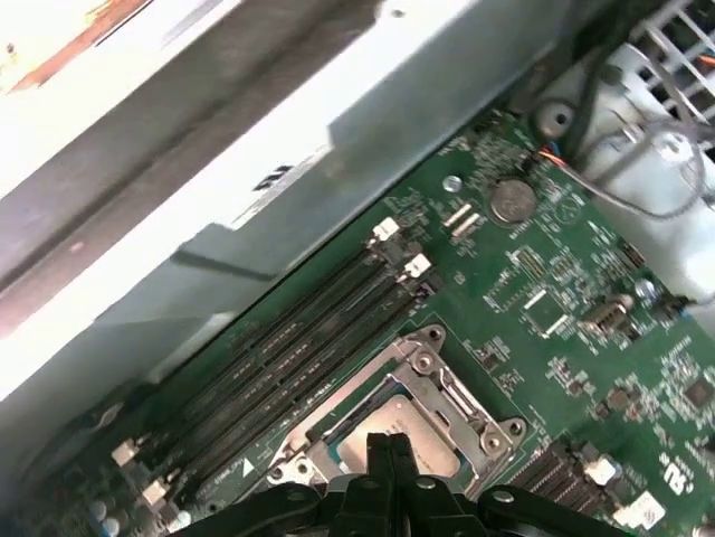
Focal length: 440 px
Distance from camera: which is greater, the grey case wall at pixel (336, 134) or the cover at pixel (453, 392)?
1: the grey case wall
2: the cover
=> 2
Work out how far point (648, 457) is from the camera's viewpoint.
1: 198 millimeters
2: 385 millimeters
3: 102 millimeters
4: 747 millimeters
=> 1
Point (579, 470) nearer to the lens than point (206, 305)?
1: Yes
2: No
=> 2
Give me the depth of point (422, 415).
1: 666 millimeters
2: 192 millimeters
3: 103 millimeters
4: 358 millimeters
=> 2
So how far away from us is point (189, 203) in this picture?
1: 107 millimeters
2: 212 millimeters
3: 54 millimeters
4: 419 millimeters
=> 3
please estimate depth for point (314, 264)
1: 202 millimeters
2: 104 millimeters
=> 1
